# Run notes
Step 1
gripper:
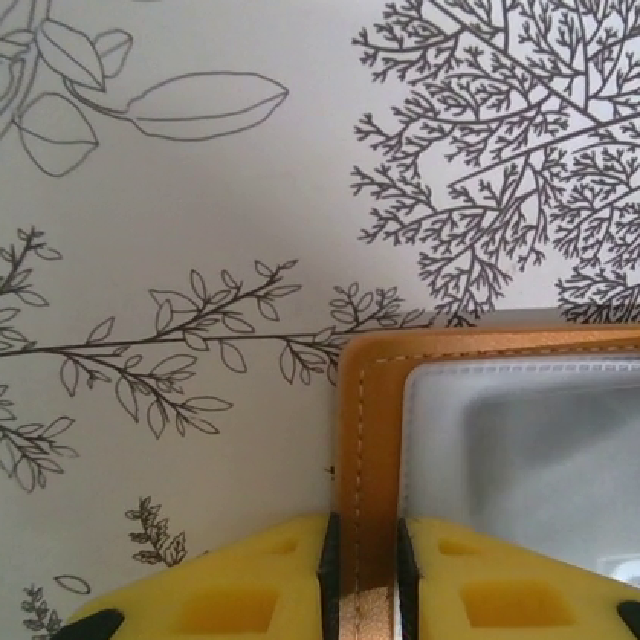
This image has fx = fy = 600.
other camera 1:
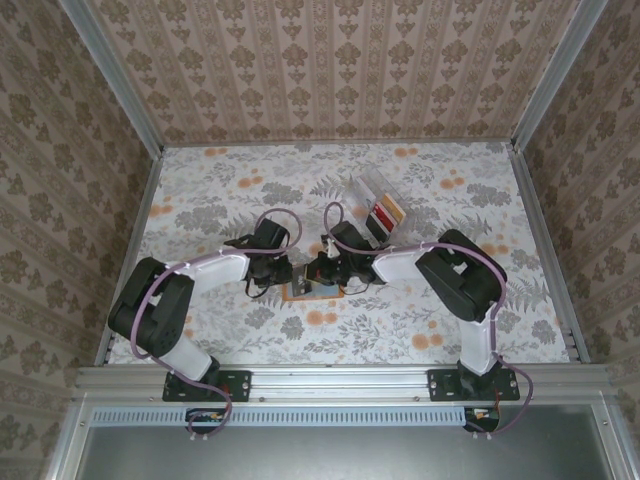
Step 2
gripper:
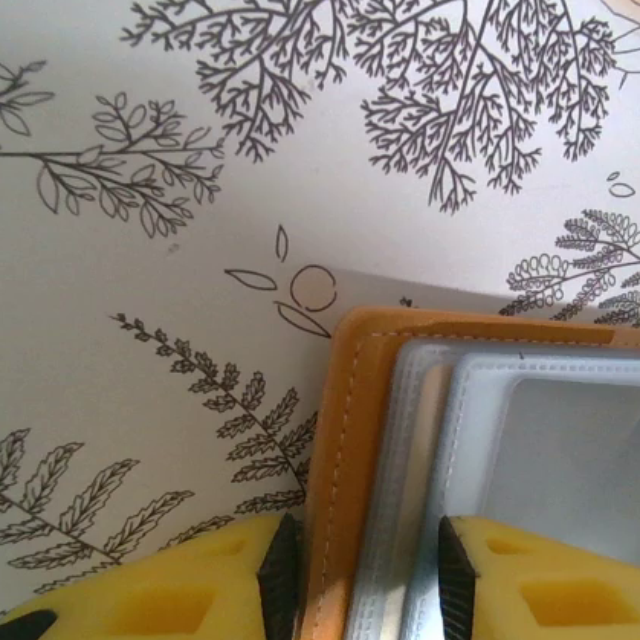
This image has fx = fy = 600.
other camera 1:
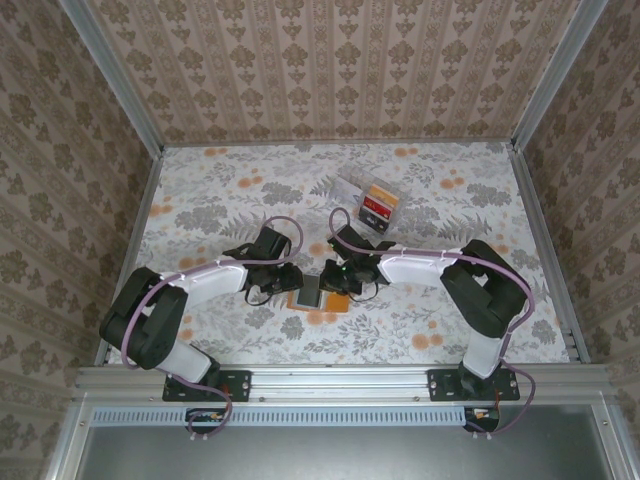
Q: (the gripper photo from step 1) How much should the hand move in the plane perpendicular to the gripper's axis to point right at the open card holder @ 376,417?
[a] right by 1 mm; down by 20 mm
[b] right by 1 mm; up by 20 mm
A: b
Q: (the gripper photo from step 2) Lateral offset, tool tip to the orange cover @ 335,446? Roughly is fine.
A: Left by 5 mm
